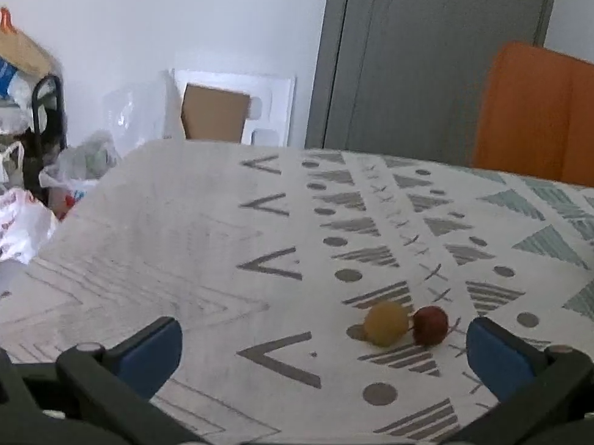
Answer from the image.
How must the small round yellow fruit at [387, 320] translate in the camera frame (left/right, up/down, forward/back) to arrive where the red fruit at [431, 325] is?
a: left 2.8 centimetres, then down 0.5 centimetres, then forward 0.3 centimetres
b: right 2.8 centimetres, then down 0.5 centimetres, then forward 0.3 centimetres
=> b: right 2.8 centimetres, then down 0.5 centimetres, then forward 0.3 centimetres
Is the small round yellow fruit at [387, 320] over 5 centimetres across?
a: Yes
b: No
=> b: No
